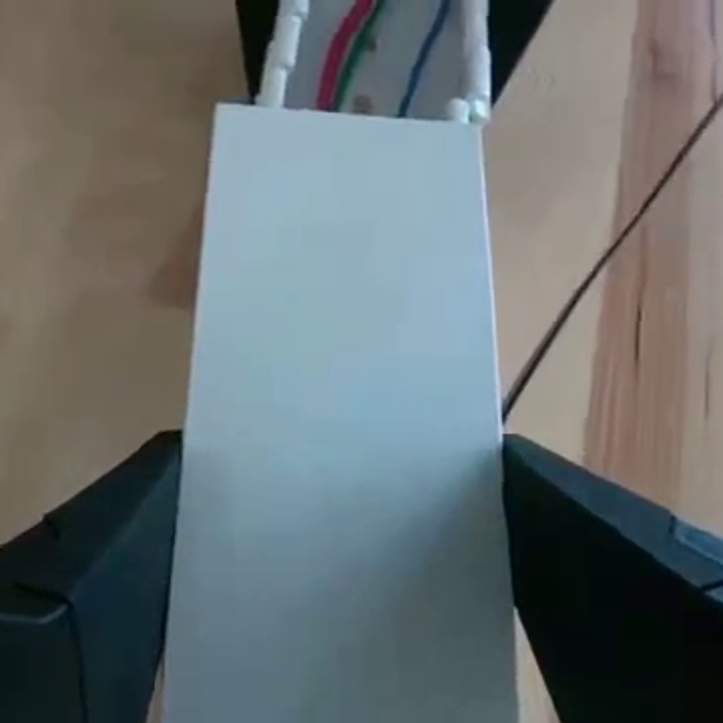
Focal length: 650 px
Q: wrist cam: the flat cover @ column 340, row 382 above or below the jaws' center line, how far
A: up by 0.8 inches
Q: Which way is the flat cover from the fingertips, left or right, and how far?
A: left by 0.2 inches
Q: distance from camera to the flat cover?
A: 3.6 inches
